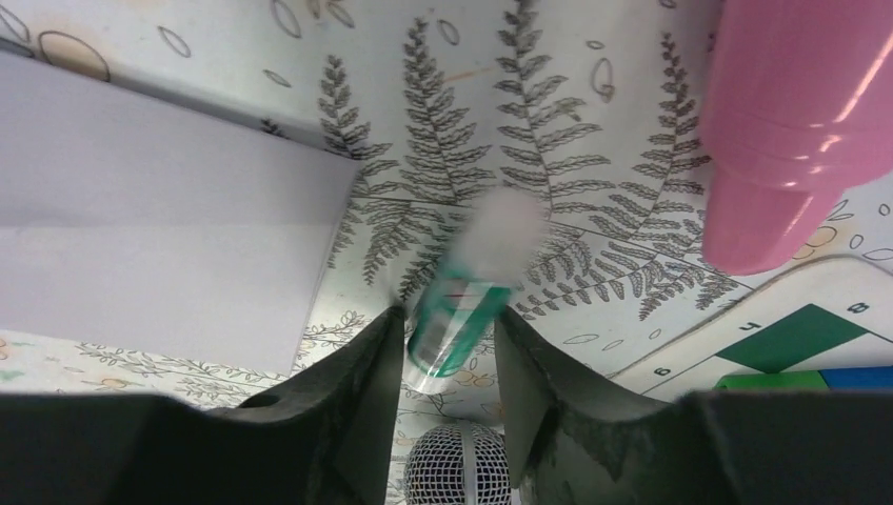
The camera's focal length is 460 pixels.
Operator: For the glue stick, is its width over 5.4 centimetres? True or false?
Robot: false
